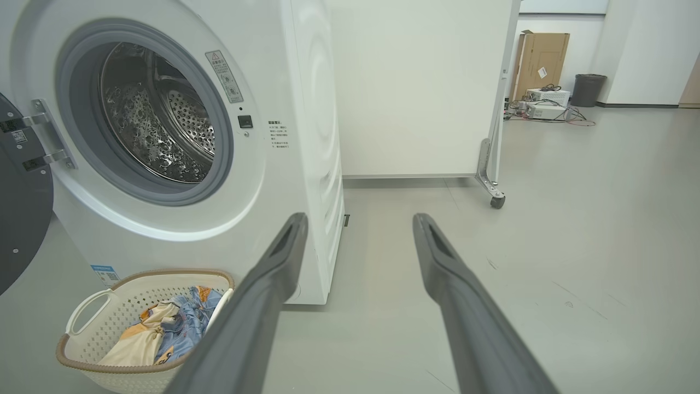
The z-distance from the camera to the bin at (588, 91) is 238.9 cm.
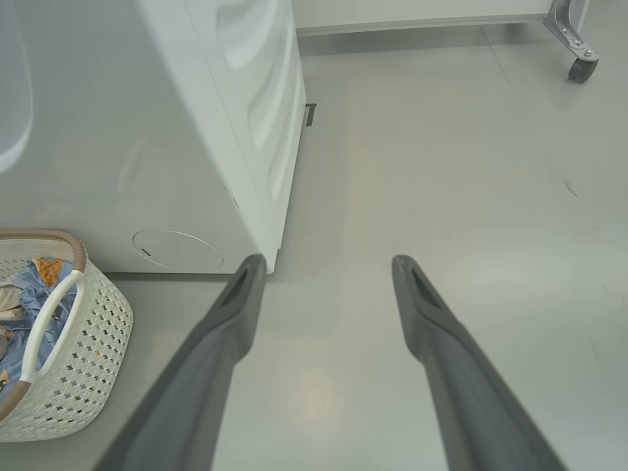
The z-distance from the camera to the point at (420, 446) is 33.0 cm.
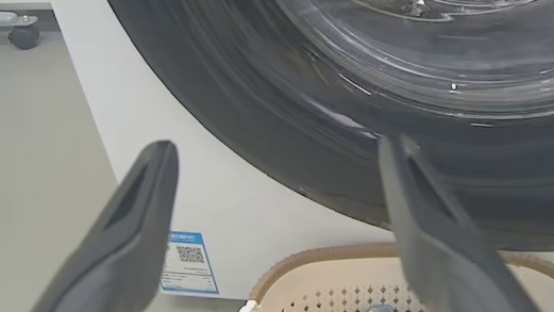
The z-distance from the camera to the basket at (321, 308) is 50.1 cm.
